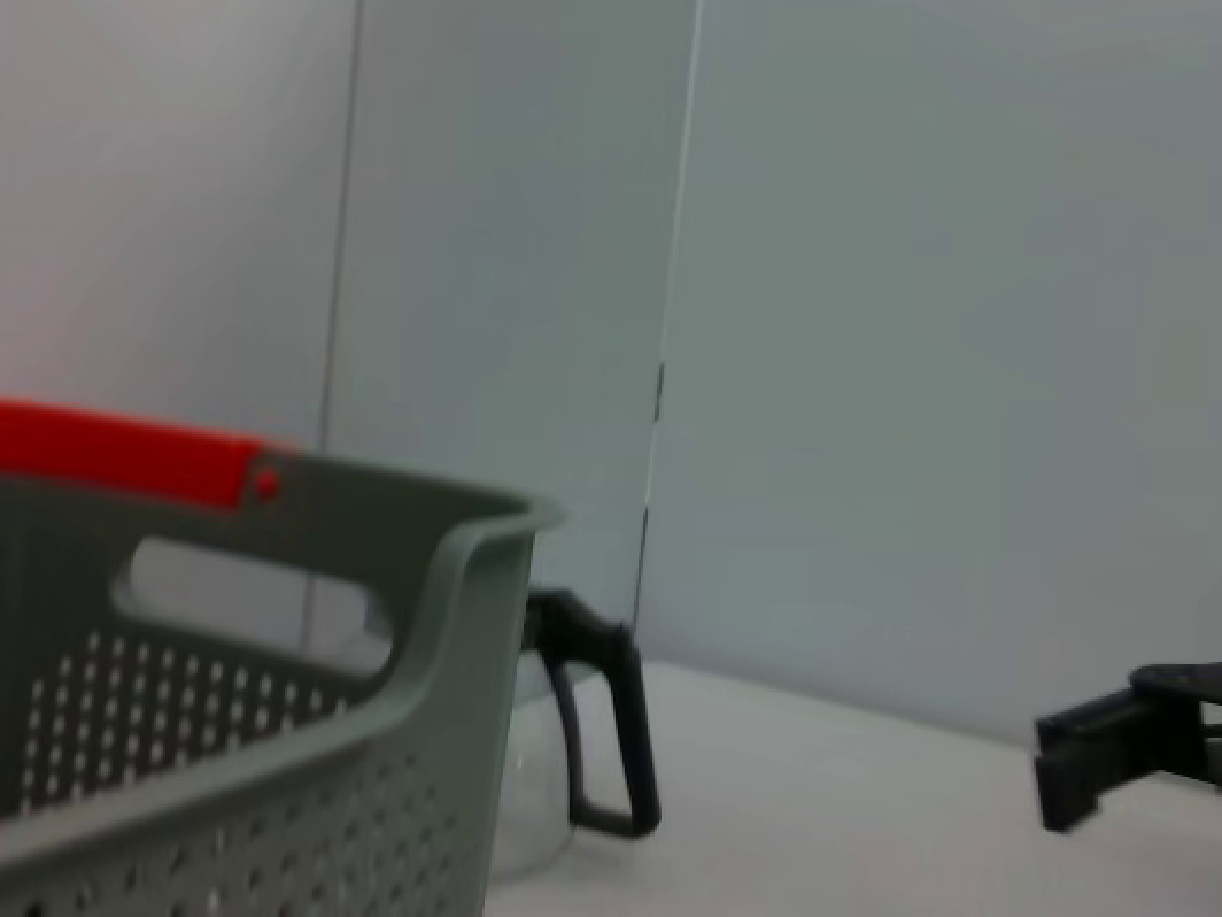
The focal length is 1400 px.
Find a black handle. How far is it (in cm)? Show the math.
Location: (566, 630)
Edges: (570, 593), (628, 836)
Size in pixels = sqrt((628 - 570)^2 + (836 - 593)^2) = 250 px
Physical size ≈ 10.8 cm
Depth = focal length * physical size / size in pixels = 1400 * 10.8 / 250 = 60.5 cm
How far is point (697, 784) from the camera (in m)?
0.742
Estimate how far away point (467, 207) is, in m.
0.740
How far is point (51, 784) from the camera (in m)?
0.465
